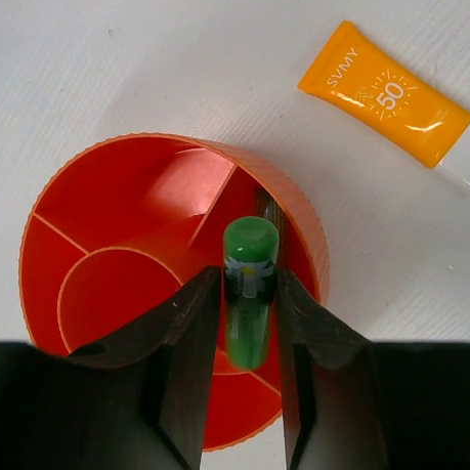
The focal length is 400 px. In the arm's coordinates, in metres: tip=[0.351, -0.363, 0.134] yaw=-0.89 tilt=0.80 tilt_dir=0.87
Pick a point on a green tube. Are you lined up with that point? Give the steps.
Green tube: at (250, 237)
Going straight down, the gripper lands at: (246, 275)
Gap right in the image ≈ 0.006 m
Gap up in the image ≈ 0.017 m
Image right, in the arm's axes = (cos(yaw), sin(yaw)) = (cos(-0.89), sin(-0.89)) = (0.629, -0.777)
Image up, in the arm's axes = (-sin(yaw), cos(yaw)) = (0.777, 0.629)
Move = gap right × image right + gap up × image up = 0.006 × (0.629, -0.777) + 0.017 × (0.777, 0.629) = (0.017, 0.006) m
New position = tip + move = (0.351, -0.363) + (0.017, 0.006) = (0.368, -0.357) m
Distance to move = √(0.017² + 0.006²) = 0.018 m
Lined up (within 0.02 m)? 0.018 < 0.02, so yes
